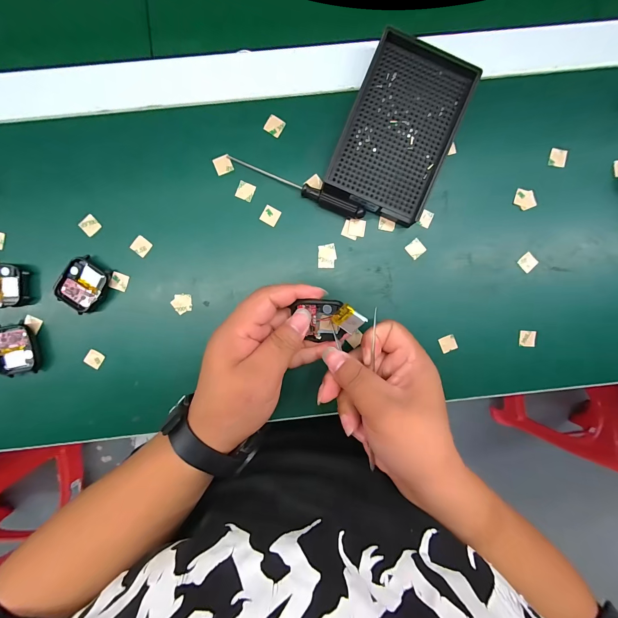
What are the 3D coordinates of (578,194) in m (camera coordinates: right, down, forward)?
(0.255, -0.108, 0.278)

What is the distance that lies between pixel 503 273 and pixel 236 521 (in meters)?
0.310

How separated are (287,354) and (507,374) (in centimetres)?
22.5

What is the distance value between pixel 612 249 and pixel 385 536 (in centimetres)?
33.4

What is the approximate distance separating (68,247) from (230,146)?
17.7 centimetres

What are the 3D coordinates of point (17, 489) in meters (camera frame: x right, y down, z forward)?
(-0.922, 0.573, 0.931)

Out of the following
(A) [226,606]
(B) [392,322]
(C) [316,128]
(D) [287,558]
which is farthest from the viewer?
(C) [316,128]

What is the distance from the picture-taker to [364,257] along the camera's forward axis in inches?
10.97

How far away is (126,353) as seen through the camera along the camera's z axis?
28.2 cm

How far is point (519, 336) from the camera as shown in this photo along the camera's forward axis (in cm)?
28.8

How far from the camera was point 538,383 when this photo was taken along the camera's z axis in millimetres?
293

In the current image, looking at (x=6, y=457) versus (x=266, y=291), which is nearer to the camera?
(x=266, y=291)

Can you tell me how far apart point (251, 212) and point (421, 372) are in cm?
20.1

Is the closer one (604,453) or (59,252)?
(59,252)

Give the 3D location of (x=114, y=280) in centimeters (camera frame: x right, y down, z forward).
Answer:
(-18.0, -2.7, 27.2)

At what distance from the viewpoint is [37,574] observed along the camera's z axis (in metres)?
0.211

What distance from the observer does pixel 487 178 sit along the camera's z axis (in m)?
0.276

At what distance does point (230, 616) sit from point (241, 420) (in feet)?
0.326

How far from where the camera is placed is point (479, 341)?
285 millimetres

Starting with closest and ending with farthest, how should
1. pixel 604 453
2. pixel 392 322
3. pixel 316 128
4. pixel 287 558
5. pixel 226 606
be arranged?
pixel 226 606
pixel 287 558
pixel 392 322
pixel 316 128
pixel 604 453

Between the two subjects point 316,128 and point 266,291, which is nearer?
point 266,291

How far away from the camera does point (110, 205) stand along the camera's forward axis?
0.892 ft

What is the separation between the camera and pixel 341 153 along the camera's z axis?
0.258 meters
